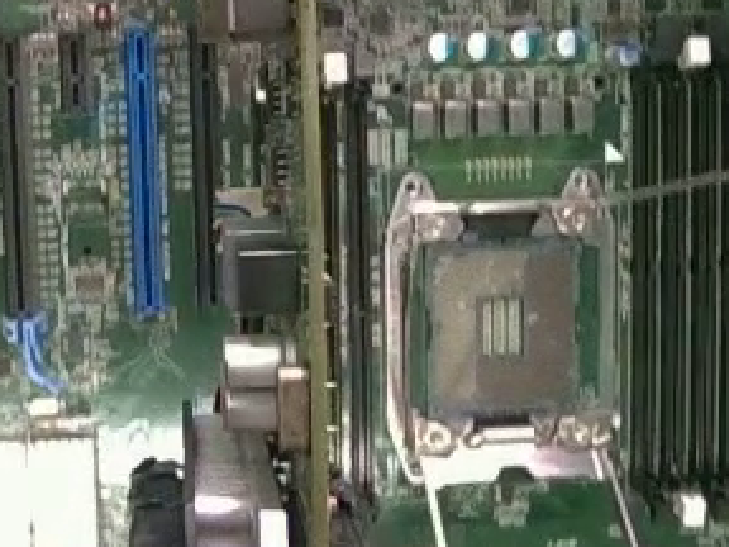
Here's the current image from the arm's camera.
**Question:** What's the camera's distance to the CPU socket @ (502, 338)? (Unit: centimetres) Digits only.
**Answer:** 34.3

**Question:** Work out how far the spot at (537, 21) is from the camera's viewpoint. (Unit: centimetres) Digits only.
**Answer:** 33.1

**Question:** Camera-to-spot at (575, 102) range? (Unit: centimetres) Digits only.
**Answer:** 33.0

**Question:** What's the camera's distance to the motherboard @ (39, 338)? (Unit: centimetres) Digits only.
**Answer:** 31.0

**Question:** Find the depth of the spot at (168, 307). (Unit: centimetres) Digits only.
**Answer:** 32.1

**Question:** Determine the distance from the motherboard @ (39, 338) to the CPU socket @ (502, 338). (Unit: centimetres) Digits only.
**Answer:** 15.1

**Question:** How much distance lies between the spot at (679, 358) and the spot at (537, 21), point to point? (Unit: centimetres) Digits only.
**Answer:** 12.0

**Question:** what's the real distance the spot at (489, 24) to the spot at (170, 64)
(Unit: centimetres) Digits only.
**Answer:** 10.4

